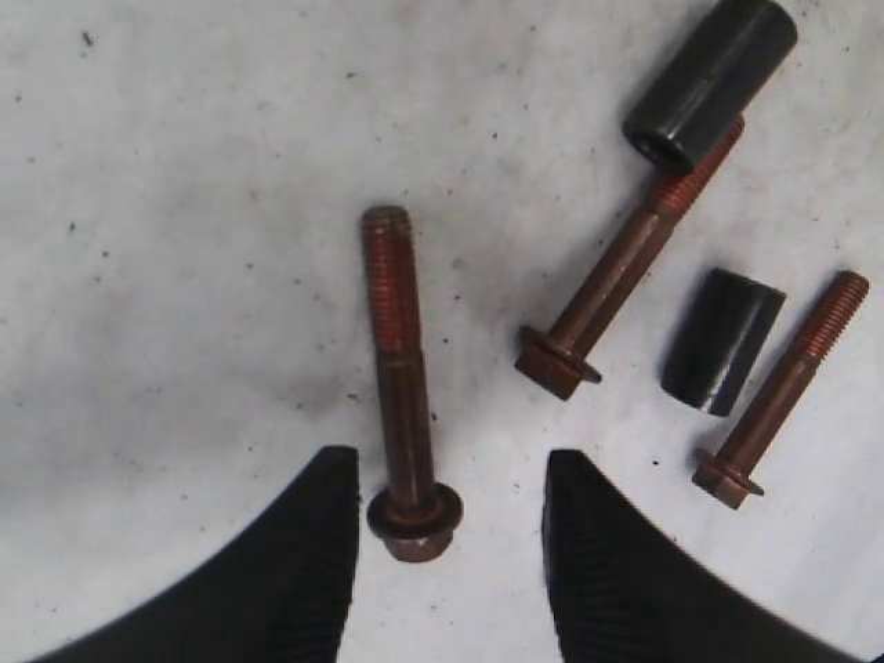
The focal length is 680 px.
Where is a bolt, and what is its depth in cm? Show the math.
Position in the image: (401, 373)
Edges: (408, 215), (416, 562)
Size in pixels = √((416 - 408)² + (562 - 215)²) = 347 px
True size ≈ 7.0 cm
Depth = focal length · true size / size in pixels = 680 · 7.0 / 347 = 13.7 cm
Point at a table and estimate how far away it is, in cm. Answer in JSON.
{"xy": [166, 206], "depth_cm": 10.9}
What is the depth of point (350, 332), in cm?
13.1
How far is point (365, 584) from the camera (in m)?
0.16
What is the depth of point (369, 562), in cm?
15.4
